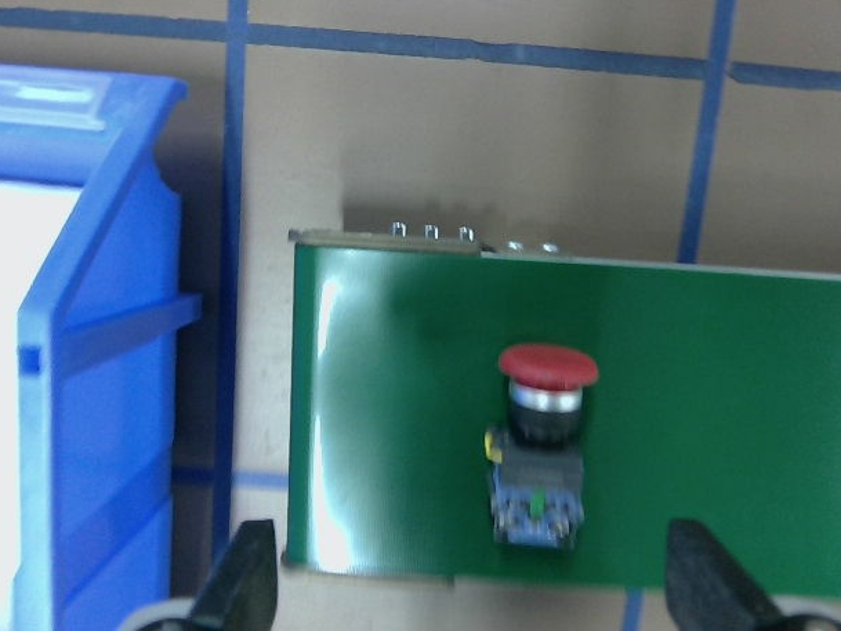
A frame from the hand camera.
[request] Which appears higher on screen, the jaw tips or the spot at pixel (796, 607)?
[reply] In the photo, the jaw tips appear higher than the spot at pixel (796, 607).
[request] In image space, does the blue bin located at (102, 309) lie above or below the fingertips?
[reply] In the photo, the blue bin located at (102, 309) is above the fingertips.
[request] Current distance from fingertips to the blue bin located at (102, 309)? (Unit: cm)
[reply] It's 17.4 centimeters.
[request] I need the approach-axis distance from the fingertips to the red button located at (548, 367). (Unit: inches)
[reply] The red button located at (548, 367): 4.3 inches.
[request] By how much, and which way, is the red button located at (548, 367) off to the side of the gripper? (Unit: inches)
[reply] Something like 1.5 inches to the right.
